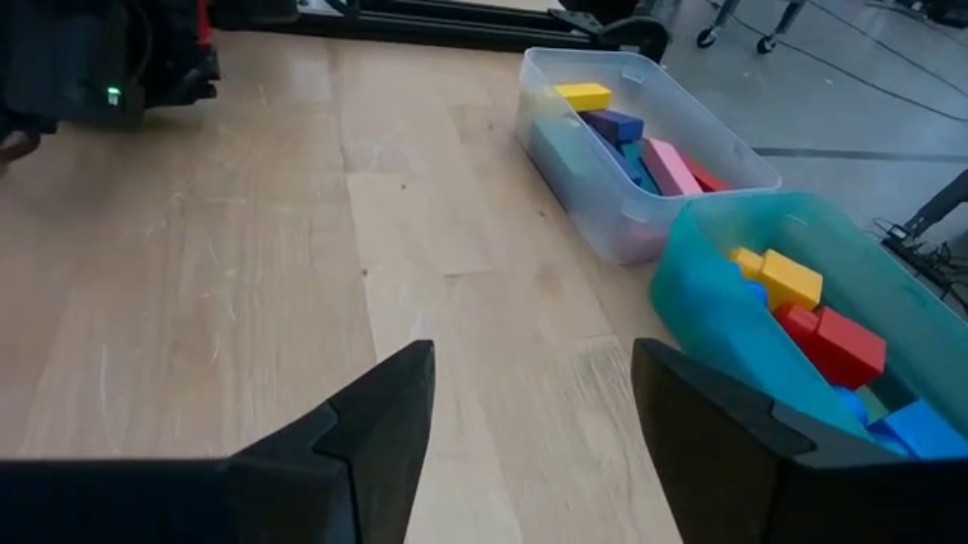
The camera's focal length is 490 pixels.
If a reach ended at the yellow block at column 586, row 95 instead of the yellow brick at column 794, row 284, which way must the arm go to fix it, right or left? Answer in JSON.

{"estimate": "right"}

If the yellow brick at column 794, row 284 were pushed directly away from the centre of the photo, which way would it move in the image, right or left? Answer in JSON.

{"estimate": "right"}

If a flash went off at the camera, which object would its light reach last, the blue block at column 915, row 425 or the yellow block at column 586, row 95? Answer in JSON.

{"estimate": "the yellow block"}

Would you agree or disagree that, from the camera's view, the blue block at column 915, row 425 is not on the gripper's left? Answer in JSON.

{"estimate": "agree"}

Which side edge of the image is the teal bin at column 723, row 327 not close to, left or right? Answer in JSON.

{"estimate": "left"}

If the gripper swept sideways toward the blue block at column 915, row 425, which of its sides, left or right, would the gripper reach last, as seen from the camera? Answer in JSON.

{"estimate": "right"}

